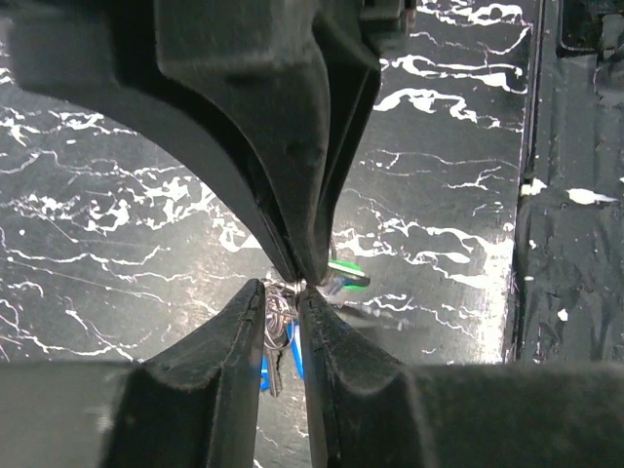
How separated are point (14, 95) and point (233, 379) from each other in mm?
534

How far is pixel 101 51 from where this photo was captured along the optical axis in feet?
0.19

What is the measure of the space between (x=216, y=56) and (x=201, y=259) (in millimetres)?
292

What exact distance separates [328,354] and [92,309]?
0.31 meters

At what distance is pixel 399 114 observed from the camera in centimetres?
36.1

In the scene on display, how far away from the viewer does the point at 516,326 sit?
28.1 cm

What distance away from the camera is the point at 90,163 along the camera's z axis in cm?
39.5

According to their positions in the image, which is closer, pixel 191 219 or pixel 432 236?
pixel 432 236

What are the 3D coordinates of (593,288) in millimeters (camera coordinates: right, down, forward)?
(183, 35, 283)

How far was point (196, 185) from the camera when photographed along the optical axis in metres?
0.36

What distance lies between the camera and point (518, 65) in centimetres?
36.3

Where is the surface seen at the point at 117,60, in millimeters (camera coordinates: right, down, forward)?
(-28, -25, 60)

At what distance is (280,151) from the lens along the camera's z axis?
0.09 metres

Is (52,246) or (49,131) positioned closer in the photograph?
(52,246)

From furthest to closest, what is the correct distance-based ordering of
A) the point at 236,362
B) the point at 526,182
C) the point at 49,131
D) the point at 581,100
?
the point at 49,131 → the point at 581,100 → the point at 526,182 → the point at 236,362

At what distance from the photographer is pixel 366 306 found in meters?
0.30
